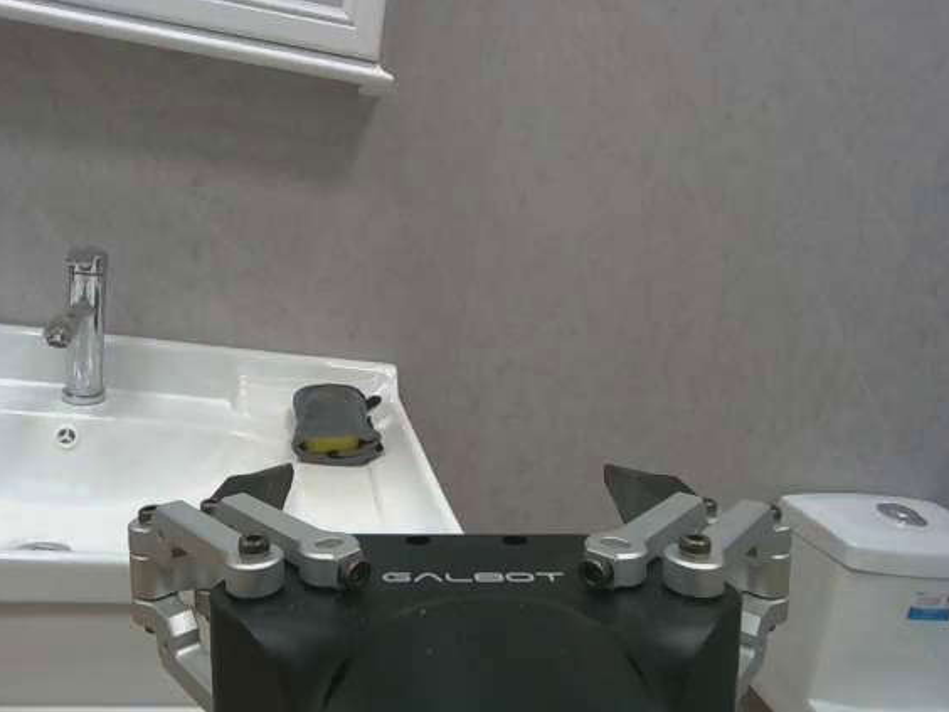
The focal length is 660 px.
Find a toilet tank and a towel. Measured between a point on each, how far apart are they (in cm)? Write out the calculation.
Toilet tank: at (880, 593), depth: about 98.1 cm
Towel: at (337, 425), depth: about 76.6 cm
Gap in the image plane: about 84.3 cm
Depth gap = 98.1 - 76.6 = 21.5 cm
Total distance = sqrt(gap in the image plane^2 + depth gap^2) = sqrt(84.3^2 + 21.5^2) = 87.0 cm
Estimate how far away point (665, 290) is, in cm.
100.6
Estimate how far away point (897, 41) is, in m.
0.974
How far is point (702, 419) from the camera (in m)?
1.067
